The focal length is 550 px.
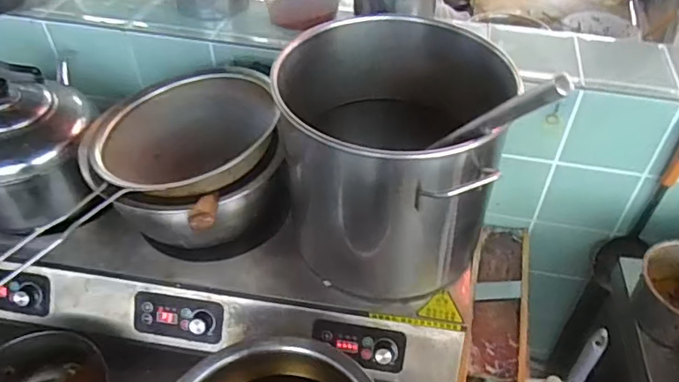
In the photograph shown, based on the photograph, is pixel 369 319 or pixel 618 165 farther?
pixel 618 165

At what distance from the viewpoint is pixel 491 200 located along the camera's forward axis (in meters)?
1.051

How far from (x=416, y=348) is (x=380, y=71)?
1.325 ft

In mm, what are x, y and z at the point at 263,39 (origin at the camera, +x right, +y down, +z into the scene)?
(-130, -263, 963)

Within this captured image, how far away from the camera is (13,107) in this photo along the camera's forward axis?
0.843 meters

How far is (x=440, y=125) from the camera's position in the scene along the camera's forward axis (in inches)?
31.42

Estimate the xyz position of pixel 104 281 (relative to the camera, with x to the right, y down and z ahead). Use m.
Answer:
(-0.354, 0.137, 0.845)

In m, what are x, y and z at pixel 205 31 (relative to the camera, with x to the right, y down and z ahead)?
(-0.236, -0.283, 0.994)

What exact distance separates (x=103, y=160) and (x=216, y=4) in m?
0.354

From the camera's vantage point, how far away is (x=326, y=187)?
71.0 cm

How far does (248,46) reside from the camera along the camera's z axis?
93.5cm

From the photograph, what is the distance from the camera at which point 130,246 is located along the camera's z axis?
34.80 inches

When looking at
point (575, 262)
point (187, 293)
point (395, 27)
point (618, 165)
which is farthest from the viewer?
point (575, 262)

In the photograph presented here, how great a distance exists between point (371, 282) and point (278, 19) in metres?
0.487

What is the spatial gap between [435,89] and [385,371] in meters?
0.419

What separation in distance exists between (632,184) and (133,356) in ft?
2.926

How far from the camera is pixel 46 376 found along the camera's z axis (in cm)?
81.7

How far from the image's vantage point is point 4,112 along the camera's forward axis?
82.7 cm

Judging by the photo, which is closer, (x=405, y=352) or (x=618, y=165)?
(x=405, y=352)

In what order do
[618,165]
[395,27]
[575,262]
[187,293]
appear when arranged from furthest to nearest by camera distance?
[575,262] > [618,165] > [187,293] > [395,27]

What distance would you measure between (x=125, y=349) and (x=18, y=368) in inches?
5.97

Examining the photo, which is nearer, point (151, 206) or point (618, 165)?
point (151, 206)

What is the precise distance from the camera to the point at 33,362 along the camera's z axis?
0.860 meters
